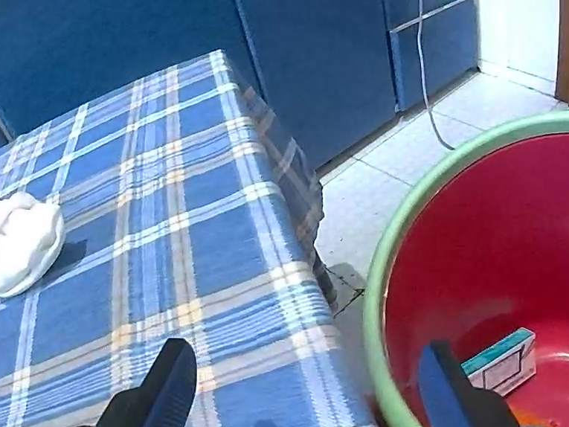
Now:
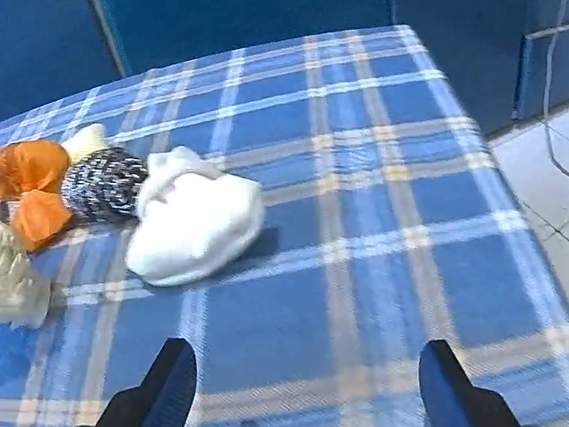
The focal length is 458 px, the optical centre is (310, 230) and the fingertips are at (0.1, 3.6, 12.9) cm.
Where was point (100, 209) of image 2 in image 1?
out of view
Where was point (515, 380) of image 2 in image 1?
[240, 315]
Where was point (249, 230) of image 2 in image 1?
[54, 243]
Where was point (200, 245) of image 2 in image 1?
[24, 262]
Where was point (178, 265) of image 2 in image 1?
[15, 279]
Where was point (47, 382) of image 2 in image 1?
out of view
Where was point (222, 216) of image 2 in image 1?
[36, 237]
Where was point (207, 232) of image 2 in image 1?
[29, 252]
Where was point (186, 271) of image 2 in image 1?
[20, 283]
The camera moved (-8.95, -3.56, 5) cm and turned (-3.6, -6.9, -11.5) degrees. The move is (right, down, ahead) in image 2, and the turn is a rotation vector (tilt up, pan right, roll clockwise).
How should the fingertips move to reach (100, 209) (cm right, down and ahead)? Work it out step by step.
In image 1: out of view, so can't triangulate
Depth ≈ 23.1 cm
Right of the camera ≈ -11.5 cm
Down from the camera ≈ -1.2 cm
Offset = (right, down, depth) − fingertips = (-11.5, -1.2, 23.1) − (0.1, 3.6, 12.9) = (-11.6, -4.8, 10.2) cm
Between the fingers? no
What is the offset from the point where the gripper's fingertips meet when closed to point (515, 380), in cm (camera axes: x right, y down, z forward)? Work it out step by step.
In image 1: (240, 315)
Lens distortion: too large to triangulate
Depth ≈ 15.2 cm
Right of the camera ≈ 7.6 cm
Down from the camera ≈ 5.6 cm
Offset = (right, down, depth) − fingertips = (7.6, 5.6, 15.2) − (0.1, 3.6, 12.9) = (7.5, 2.0, 2.3) cm
Between the fingers? no
